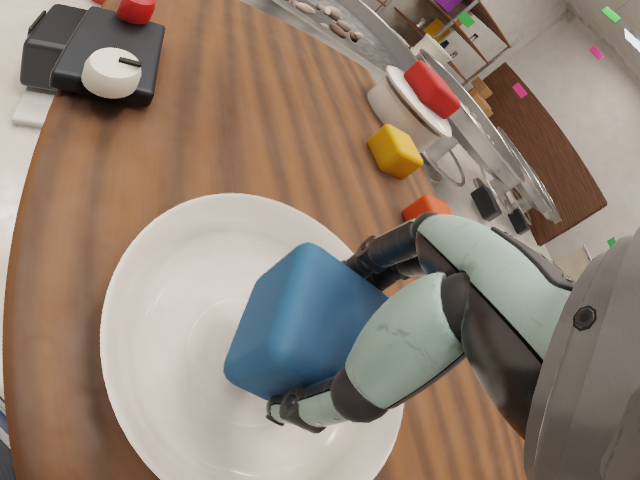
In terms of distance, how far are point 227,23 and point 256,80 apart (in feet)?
0.46

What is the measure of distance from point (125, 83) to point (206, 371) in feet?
0.64

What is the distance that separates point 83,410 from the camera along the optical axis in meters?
0.12

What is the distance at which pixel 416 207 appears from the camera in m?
0.39

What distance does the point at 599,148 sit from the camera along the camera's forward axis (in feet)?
19.00

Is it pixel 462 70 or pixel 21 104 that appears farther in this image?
pixel 462 70

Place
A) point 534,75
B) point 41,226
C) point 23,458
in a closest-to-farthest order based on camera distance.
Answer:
1. point 23,458
2. point 41,226
3. point 534,75

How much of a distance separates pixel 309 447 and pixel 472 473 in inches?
8.91

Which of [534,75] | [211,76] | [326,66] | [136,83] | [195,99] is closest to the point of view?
[136,83]

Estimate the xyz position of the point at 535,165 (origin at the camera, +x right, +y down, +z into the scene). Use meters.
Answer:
(4.653, -1.608, 6.011)

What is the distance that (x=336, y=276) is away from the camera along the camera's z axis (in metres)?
0.14

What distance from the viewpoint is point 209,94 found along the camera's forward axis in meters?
0.29

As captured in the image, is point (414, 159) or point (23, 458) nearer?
point (23, 458)

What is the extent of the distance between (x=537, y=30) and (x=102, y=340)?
10846 millimetres

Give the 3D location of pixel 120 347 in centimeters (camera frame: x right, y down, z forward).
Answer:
(-8.8, 4.7, 12.3)

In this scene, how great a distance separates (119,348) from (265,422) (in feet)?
0.31

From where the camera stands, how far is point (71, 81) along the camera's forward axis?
0.18 meters

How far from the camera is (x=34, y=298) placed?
4.95 inches

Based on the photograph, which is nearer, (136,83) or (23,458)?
(23,458)

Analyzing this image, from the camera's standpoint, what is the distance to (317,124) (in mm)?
398

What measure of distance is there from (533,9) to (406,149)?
388.70 inches

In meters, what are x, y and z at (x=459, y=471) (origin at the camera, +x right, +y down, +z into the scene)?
(0.139, 0.230, 0.254)

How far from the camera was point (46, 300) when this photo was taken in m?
0.13
